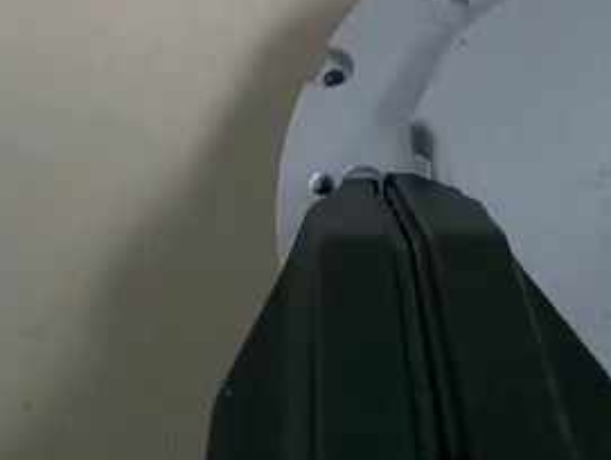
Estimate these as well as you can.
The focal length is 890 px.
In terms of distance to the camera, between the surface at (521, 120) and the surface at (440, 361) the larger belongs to the surface at (521, 120).
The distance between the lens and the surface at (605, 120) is 10.3 centimeters.
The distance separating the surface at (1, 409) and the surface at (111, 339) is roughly 1.7 centimeters.
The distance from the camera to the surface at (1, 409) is 12.0 centimeters.
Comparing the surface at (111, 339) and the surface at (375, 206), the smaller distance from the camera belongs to the surface at (375, 206).
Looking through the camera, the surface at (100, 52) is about 14.5 centimeters away.
